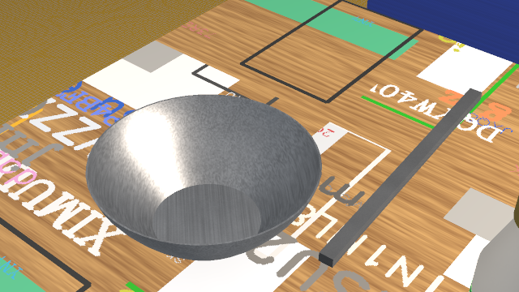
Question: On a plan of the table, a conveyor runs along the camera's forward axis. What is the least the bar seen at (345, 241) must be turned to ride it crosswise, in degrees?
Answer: 54

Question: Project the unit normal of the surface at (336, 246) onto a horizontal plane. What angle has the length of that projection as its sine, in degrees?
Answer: 0

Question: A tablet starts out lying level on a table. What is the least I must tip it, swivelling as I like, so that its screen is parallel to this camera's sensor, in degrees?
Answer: 52

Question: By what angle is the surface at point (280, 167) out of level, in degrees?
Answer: 52

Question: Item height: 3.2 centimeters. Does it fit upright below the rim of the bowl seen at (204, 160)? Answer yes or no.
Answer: Yes.

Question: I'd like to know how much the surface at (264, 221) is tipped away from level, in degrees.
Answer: 45

